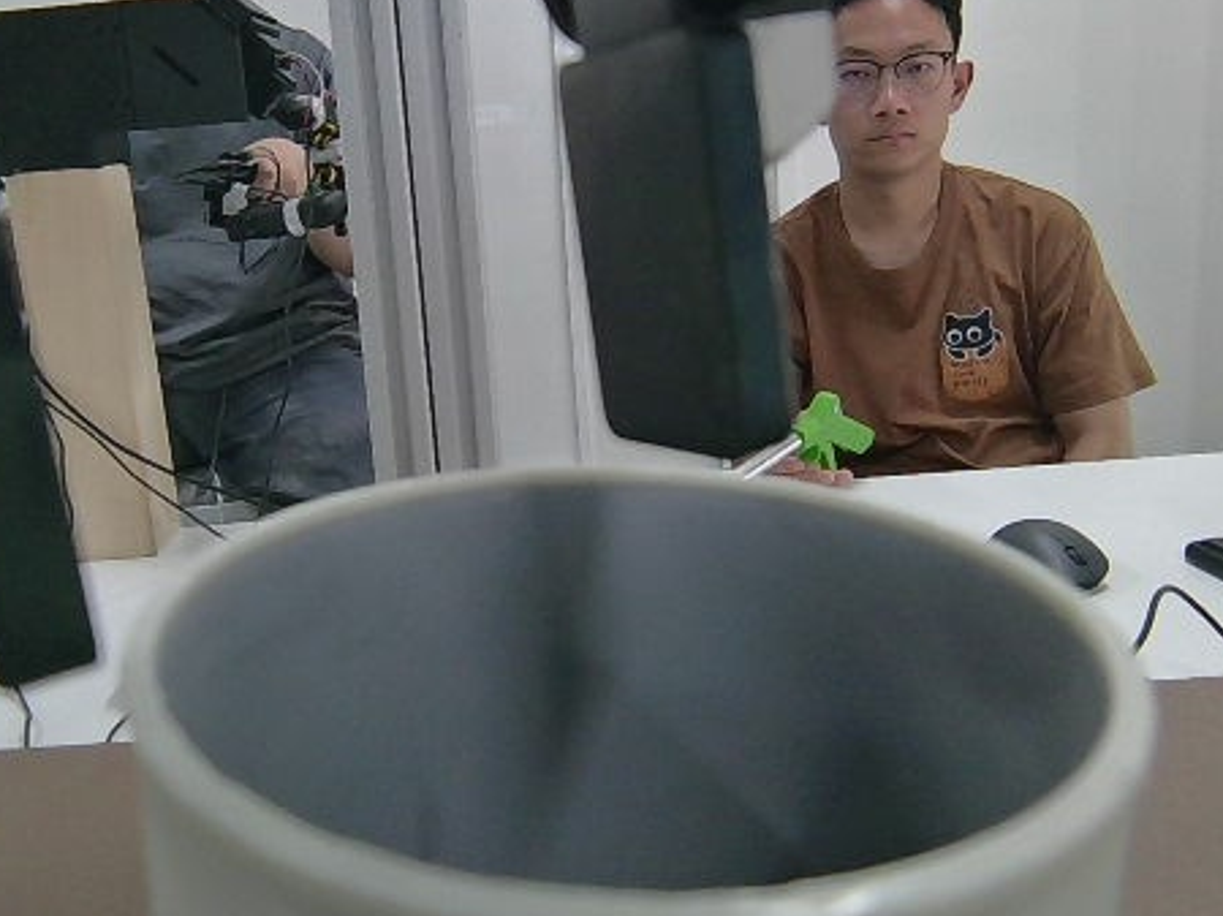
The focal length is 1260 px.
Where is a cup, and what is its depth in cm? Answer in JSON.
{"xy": [547, 767], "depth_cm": 14.6}
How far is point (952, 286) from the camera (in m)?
1.549
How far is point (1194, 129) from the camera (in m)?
2.437
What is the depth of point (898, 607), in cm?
13.3
